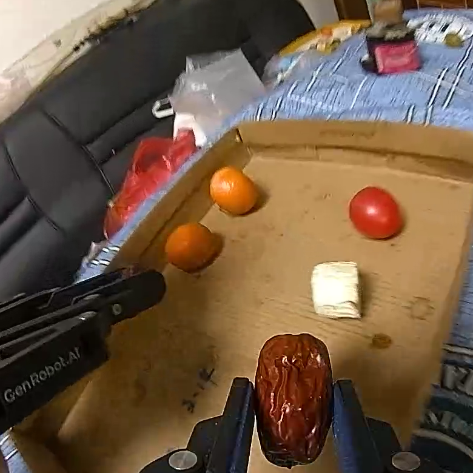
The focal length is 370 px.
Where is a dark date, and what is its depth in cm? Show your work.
Pixel: (292, 384)
Edge pixels: (293, 334), (293, 465)
Size in pixels = 465 - 334 = 131 px
Actual size ~ 4.2 cm
Distance = focal length * actual size / size in pixels = 370 * 4.2 / 131 = 11.9 cm
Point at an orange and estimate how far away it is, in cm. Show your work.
Pixel: (231, 190)
Edge pixels: (214, 173), (251, 209)
Size in pixels = sqrt((251 - 214)**2 + (209 - 173)**2) = 52 px
Actual size ~ 3.7 cm
Distance = focal length * actual size / size in pixels = 370 * 3.7 / 52 = 26.3 cm
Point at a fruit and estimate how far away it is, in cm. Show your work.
Pixel: (373, 208)
Edge pixels: (362, 188), (387, 238)
Size in pixels = sqrt((387 - 362)**2 + (238 - 188)**2) = 56 px
Actual size ~ 3.2 cm
Distance = focal length * actual size / size in pixels = 370 * 3.2 / 56 = 21.1 cm
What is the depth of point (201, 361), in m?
0.207
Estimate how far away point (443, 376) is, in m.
0.165
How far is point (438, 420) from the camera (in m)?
0.154
